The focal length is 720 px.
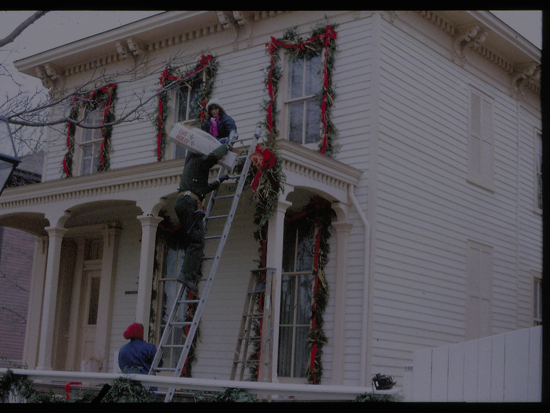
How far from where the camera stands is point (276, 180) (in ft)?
30.7

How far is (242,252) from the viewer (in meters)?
12.0

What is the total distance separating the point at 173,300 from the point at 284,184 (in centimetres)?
455

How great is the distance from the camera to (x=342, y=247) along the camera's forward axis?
1062 cm

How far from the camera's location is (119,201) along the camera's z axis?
1172cm

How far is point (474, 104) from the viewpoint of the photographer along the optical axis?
13.3 metres

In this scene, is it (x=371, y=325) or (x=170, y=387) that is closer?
(x=170, y=387)

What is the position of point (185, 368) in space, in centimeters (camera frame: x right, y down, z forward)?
(-150, 270, 1209)

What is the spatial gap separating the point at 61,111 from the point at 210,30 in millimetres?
4084

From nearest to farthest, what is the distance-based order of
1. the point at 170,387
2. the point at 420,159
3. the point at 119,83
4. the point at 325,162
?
1. the point at 170,387
2. the point at 325,162
3. the point at 420,159
4. the point at 119,83

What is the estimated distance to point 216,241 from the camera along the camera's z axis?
12483 mm

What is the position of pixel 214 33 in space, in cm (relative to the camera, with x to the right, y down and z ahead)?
(-111, -317, 1325)

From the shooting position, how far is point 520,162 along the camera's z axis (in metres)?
14.3

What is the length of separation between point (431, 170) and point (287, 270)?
2.92 m

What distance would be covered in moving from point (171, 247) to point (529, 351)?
809cm

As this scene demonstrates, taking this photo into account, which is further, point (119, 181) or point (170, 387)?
point (119, 181)

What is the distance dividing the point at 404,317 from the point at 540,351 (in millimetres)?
4519

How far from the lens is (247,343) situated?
956 cm

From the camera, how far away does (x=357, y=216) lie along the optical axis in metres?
10.7

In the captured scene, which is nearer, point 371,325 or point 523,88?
point 371,325

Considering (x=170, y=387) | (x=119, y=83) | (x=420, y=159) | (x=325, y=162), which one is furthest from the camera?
(x=119, y=83)

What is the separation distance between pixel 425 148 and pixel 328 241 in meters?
2.44

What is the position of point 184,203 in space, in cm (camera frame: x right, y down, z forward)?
(-106, -4, 847)
